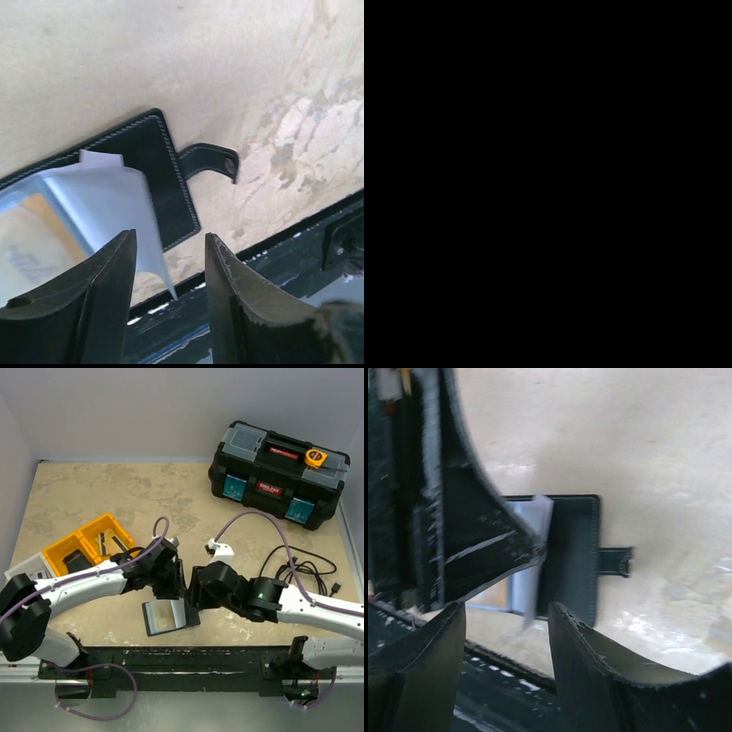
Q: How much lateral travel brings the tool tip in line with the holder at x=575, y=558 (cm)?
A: right: 5.5 centimetres
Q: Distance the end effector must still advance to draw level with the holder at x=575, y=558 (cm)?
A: approx. 9.3 centimetres
